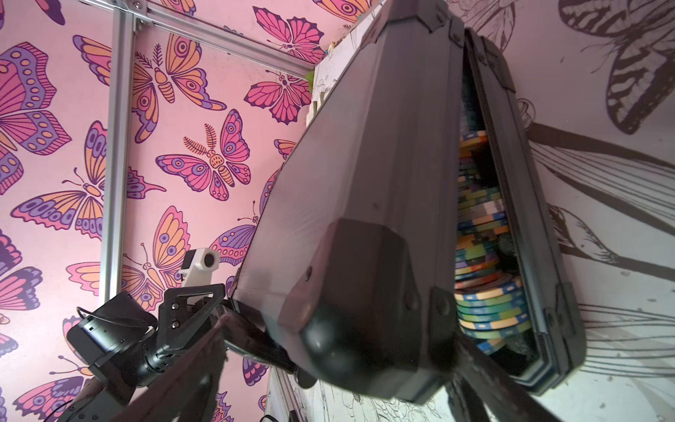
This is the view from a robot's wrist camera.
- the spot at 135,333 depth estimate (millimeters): 318
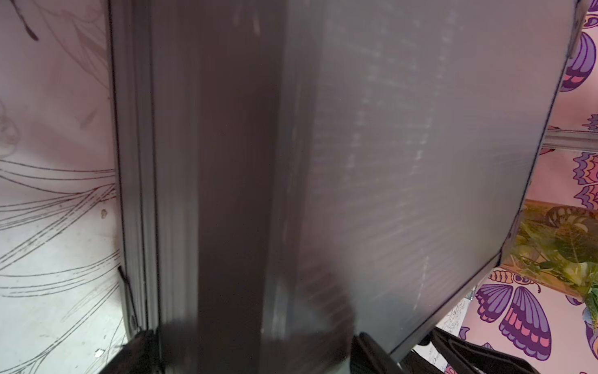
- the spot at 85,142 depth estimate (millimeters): 104
